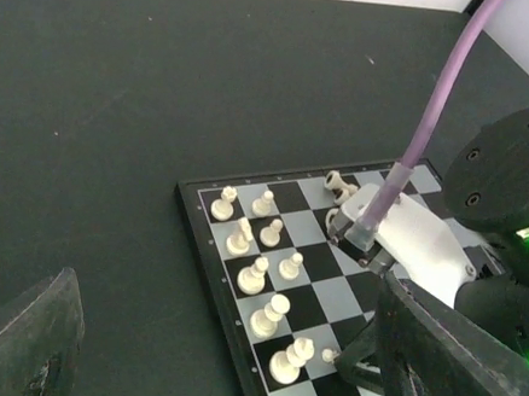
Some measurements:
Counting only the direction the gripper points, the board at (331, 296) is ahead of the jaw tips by 199 mm.
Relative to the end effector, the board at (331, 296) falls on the right.
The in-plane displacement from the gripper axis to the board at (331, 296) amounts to 75 mm right and 190 mm down.
